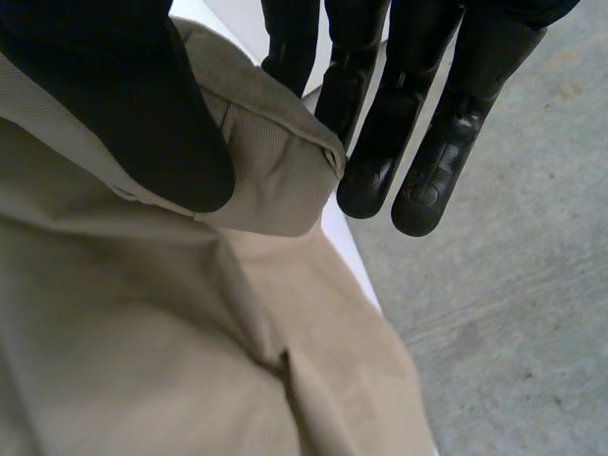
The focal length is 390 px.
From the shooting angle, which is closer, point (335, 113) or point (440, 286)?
point (335, 113)

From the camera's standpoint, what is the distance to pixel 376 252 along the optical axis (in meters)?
0.677

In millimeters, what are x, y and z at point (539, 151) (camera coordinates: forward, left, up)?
(597, -363, 117)

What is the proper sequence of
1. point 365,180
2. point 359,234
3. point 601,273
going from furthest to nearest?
point 359,234, point 601,273, point 365,180

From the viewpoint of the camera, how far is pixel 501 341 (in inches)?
21.28

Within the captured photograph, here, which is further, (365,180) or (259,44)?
(259,44)

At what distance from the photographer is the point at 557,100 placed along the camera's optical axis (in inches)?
23.95

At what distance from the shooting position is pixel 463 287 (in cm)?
58.9

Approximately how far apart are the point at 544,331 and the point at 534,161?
25.5cm

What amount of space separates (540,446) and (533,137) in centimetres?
43.8

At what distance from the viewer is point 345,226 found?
70.7 centimetres

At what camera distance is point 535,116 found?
2.025ft

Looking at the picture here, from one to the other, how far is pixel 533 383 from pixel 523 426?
55 mm

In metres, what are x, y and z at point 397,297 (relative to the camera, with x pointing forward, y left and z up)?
(0.634, -0.152, -0.113)

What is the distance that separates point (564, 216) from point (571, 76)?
0.237 meters

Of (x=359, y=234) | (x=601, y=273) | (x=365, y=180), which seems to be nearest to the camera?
(x=365, y=180)

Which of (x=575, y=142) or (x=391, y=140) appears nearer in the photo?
(x=391, y=140)

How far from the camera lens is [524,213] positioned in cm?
57.9

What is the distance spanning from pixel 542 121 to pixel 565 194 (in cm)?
12.9

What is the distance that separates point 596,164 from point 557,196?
2.61 inches

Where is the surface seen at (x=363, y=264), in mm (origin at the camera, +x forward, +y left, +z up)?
(680, -104, -64)

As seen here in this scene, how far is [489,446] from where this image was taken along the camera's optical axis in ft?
1.667

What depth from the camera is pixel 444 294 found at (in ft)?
1.964
